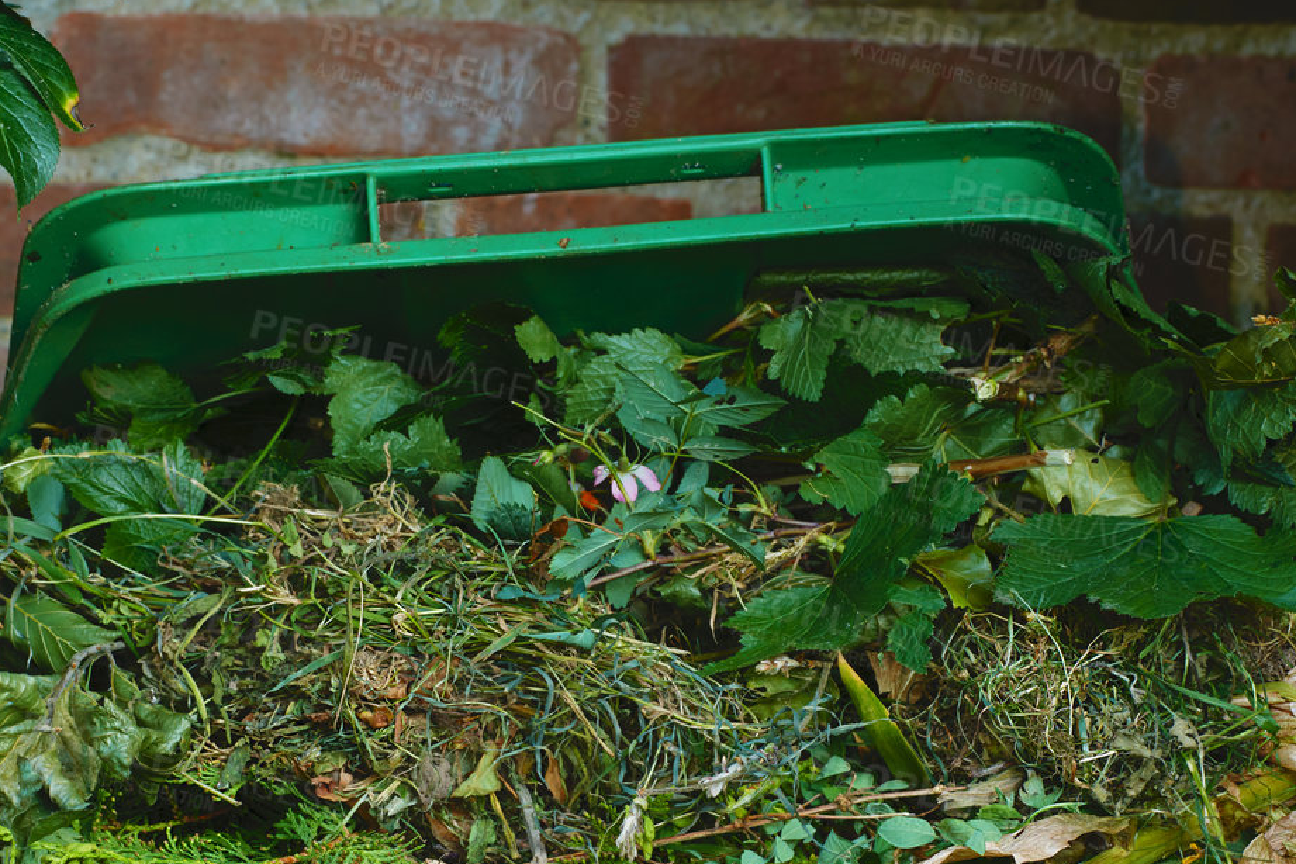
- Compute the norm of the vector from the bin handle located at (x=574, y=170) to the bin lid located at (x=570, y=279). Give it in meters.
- about 0.057 m
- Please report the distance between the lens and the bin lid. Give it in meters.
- about 0.925 m
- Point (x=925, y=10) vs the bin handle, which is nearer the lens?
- the bin handle
